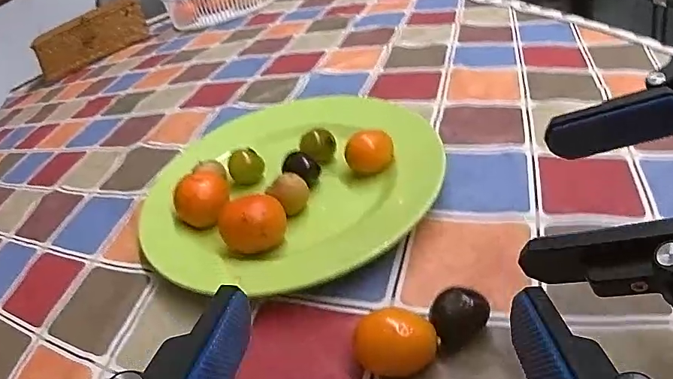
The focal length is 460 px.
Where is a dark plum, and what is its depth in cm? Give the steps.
Pixel: (459, 317)
Endpoints: (433, 326), (490, 308)
Span in pixels = sqrt((490 - 433)^2 + (326 - 308)^2) = 60 px
Real span ≈ 2.7 cm
Distance = focal length * real span / span in pixels = 460 * 2.7 / 60 = 20.7 cm
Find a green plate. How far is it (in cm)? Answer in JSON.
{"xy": [386, 219], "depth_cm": 26.6}
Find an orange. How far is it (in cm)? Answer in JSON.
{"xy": [393, 344], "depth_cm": 18.7}
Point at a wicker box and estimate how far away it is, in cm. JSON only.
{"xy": [89, 35], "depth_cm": 78.1}
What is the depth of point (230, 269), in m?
0.251
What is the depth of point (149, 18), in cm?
110.9
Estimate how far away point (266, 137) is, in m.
0.379
